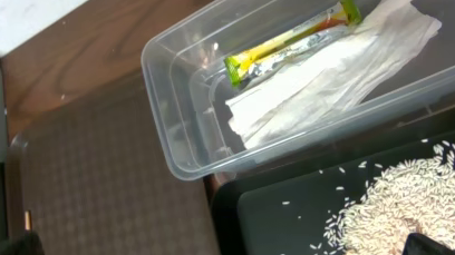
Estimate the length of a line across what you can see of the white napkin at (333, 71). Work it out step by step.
True span ≈ 19.4 cm
Edges: (242, 138), (418, 11)
Span in the image = √((418 - 242)² + (138 - 11)²) = 217 px
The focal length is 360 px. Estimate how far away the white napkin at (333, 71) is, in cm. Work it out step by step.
Depth = focal length · true span / span in the image = 360 · 19.4 / 217 = 32.2 cm
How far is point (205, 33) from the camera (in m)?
0.350
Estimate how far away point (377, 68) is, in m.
0.323
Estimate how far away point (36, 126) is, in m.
0.510
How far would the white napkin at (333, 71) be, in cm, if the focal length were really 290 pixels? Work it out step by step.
Depth = focal length · true span / span in the image = 290 · 19.4 / 217 = 25.9 cm
